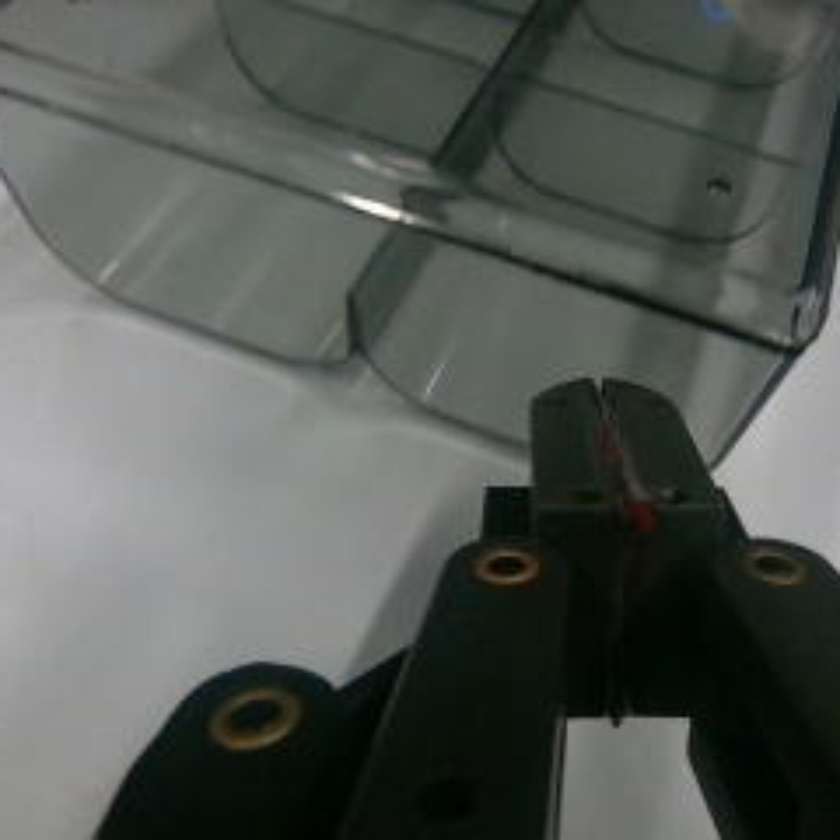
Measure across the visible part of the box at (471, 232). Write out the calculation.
True size ≈ 12.6 cm
Opposite edges: (36, 232), (838, 232)
Size in pixels = 838 - 36 = 802 px
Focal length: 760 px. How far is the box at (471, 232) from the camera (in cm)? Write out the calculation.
Depth = focal length × true size / size in pixels = 760 × 12.6 / 802 = 11.9 cm
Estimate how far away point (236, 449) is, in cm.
12.8
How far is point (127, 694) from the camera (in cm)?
10.6
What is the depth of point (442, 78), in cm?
18.2
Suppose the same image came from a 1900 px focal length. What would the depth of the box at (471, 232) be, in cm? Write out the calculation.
Depth = focal length × true size / size in pixels = 1900 × 12.6 / 802 = 29.9 cm
